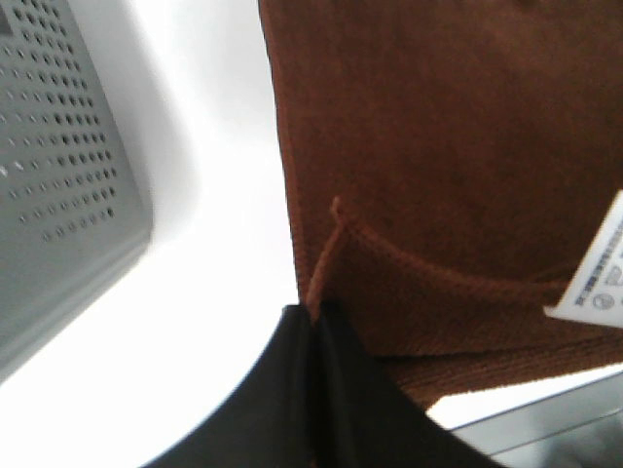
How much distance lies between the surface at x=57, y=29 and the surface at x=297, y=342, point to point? approx 0.238 m
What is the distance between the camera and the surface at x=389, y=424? It's 0.069 m away.
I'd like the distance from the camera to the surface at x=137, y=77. 0.303 m, roughly.
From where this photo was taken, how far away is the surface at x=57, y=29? I'd estimate 0.254 m.
